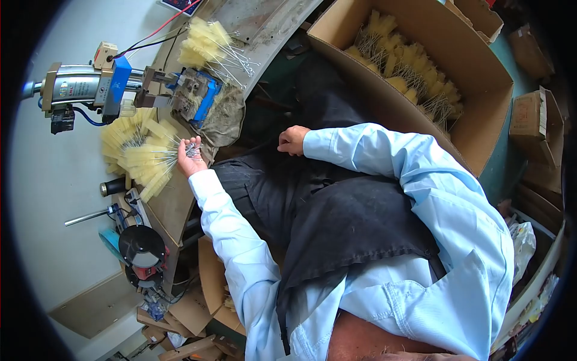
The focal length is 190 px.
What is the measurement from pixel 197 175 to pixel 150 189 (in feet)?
0.578

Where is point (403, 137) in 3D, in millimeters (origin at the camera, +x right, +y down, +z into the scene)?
(223, -79, 325)

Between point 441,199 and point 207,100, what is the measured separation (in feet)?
1.778

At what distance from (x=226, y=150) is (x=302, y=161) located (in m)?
0.546

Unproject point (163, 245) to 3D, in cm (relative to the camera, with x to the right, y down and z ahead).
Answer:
(-58.4, 30.7, 62.5)

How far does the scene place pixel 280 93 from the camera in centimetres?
117.4

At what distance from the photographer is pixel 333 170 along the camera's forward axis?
42.8cm

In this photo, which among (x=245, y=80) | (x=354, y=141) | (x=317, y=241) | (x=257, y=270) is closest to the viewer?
(x=317, y=241)

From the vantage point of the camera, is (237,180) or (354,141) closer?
(354,141)

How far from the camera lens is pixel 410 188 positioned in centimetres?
25.8

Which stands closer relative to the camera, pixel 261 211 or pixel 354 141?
pixel 354 141

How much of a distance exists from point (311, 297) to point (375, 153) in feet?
0.974

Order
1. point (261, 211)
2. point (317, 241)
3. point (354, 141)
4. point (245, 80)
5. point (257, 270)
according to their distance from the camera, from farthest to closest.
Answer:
point (261, 211)
point (245, 80)
point (354, 141)
point (257, 270)
point (317, 241)

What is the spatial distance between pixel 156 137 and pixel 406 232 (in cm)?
67.3

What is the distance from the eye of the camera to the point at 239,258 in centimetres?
34.4

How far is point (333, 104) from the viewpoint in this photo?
43.8cm

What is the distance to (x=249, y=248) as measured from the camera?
15.01 inches

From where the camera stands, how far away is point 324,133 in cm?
41.4

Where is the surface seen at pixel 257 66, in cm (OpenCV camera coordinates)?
(-9.4, -27.6, 39.9)

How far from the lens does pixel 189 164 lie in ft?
1.412

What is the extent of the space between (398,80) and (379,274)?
0.688 metres

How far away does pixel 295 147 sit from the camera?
0.455 meters

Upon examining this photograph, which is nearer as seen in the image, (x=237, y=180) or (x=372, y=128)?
(x=372, y=128)
